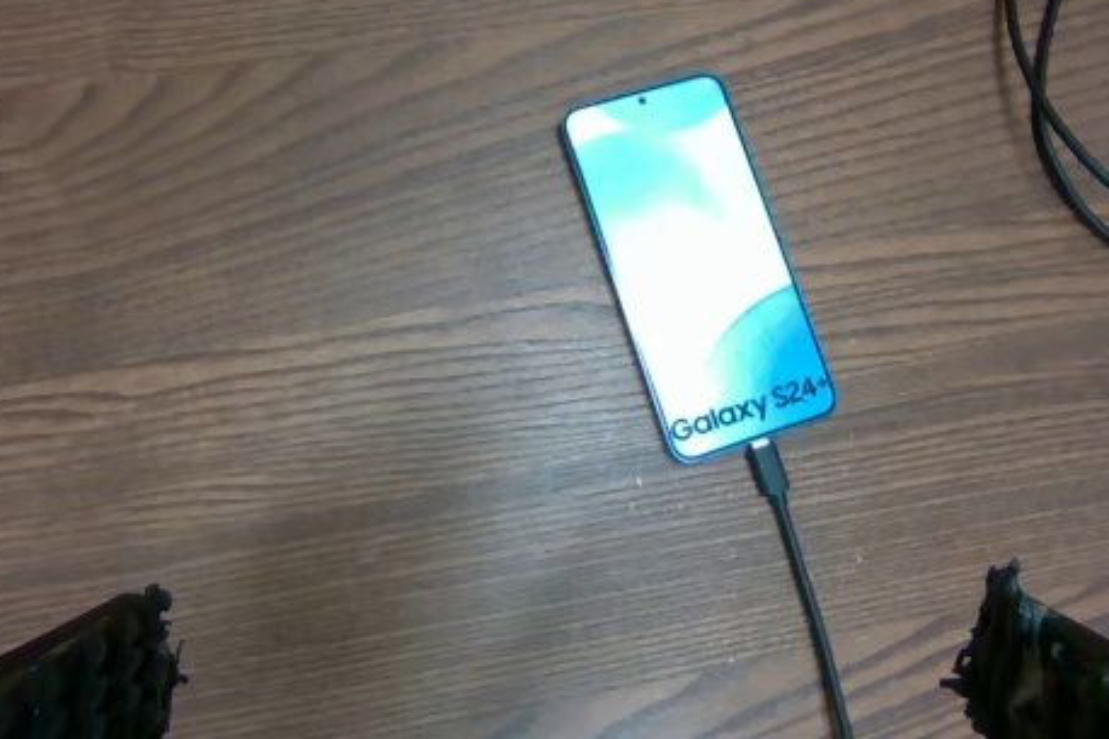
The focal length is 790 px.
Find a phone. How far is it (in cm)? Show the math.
Pixel: (708, 291)
Edges: (639, 93), (758, 436)
Span in pixels = √((758 - 639)² + (436 - 93)²) = 363 px
Actual span ≈ 15.4 cm
Distance = focal length · actual span / span in pixels = 790 · 15.4 / 363 = 33.5 cm
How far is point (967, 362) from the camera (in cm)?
34.5
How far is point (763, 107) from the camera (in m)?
0.35
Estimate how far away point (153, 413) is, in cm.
31.0
